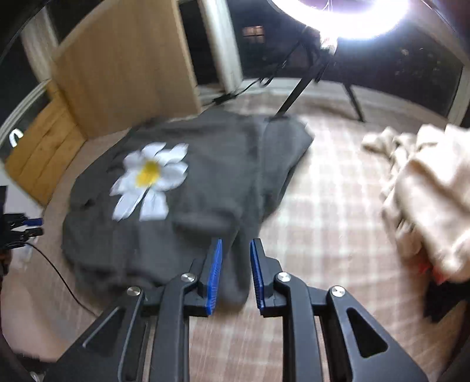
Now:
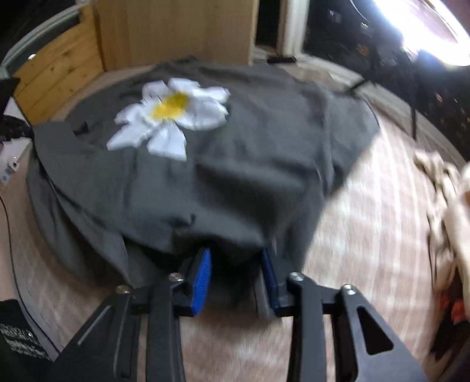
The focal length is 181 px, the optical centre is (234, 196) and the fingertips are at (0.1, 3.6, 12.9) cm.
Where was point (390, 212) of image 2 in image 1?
[330, 208]
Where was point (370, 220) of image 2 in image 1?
[309, 221]
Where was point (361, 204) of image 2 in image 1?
[299, 211]
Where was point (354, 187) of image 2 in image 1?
[291, 200]
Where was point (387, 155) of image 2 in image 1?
[328, 155]
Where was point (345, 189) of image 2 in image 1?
[283, 203]
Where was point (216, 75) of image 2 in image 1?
[176, 133]
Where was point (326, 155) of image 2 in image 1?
[255, 189]
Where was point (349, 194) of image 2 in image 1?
[287, 206]
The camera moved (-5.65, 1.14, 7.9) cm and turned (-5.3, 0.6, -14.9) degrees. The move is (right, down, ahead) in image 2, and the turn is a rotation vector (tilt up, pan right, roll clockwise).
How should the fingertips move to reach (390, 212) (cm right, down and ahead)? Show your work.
Match in image 1: (330, 208)
Lens distortion: too large to triangulate
Depth by eye ≈ 15.3 cm
Right of the camera ≈ 18.2 cm
Down from the camera ≈ 1.9 cm
From the fingertips = (right, down, depth) - fingertips = (18.2, 1.9, 15.3) - (0.1, 3.6, 12.9) = (18.1, -1.7, 2.4) cm
Would closing now pinch that exact spot? no
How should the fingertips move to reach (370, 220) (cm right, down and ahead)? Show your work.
Match in image 1: (309, 221)
Lens distortion: too large to triangulate
Depth by eye ≈ 15.1 cm
Right of the camera ≈ 14.3 cm
Down from the camera ≈ 2.6 cm
From the fingertips = (right, down, depth) - fingertips = (14.3, 2.6, 15.1) - (0.1, 3.6, 12.9) = (14.2, -1.0, 2.2) cm
Would closing now pinch that exact spot? no
